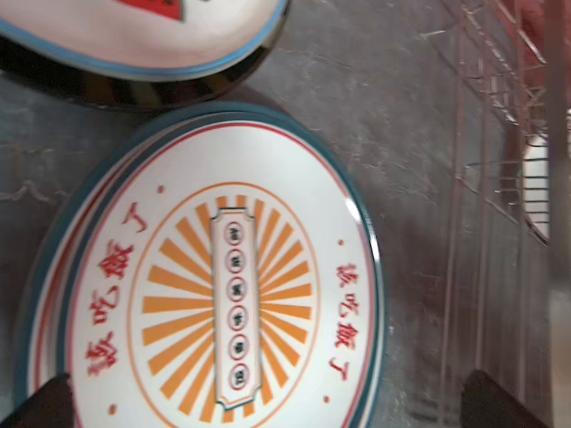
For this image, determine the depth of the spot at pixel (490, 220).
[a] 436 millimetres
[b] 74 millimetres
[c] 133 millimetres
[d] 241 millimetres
[a]
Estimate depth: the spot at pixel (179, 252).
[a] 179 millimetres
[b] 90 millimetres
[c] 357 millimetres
[a]
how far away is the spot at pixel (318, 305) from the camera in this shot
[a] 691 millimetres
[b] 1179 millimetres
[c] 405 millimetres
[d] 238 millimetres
[d]
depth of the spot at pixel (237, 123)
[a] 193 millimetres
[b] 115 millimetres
[a]
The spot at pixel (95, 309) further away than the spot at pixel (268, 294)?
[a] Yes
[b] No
[b]
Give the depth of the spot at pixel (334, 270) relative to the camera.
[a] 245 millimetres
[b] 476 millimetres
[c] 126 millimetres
[a]
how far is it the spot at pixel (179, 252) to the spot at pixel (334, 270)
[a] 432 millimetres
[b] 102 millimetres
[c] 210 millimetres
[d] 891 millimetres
[b]
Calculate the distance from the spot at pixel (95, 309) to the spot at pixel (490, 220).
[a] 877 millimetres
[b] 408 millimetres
[b]
